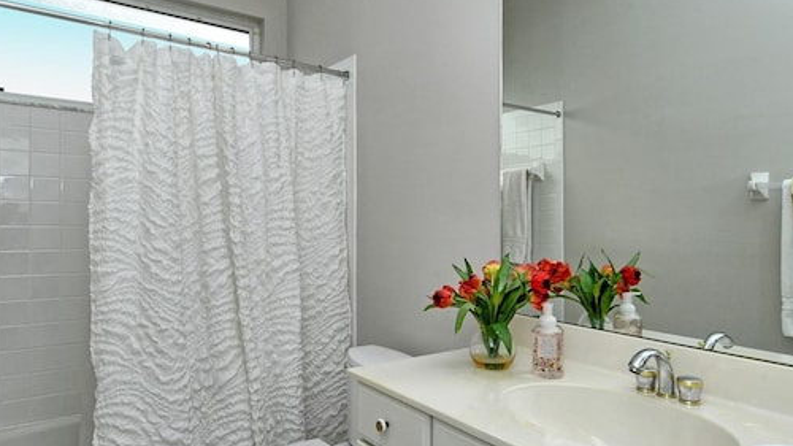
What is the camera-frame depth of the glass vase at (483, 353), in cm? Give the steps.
Edge pixels: (470, 342), (510, 367)
True size parallel to the image plane ≈ 12.4 cm
Apparent size = √((510 − 470)² + (367 − 342)²) = 47 px
Focal length ≈ 520 px
Distance = focal length × true size ÷ apparent size = 520 × 12.4 ÷ 47 = 137.2 cm
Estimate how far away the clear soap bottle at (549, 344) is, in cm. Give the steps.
Edge pixels: (548, 300), (547, 379)
True size parallel to the image plane ≈ 19.4 cm
Apparent size = √((548 − 547)² + (379 − 300)²) = 79 px
Distance = focal length × true size ÷ apparent size = 520 × 19.4 ÷ 79 = 127.7 cm
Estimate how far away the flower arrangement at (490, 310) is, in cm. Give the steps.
Edge pixels: (558, 260), (479, 366)
True size parallel to the image plane ≈ 34.6 cm
Apparent size = √((558 − 479)² + (366 − 260)²) = 132 px
Distance = focal length × true size ÷ apparent size = 520 × 34.6 ÷ 132 = 136.3 cm
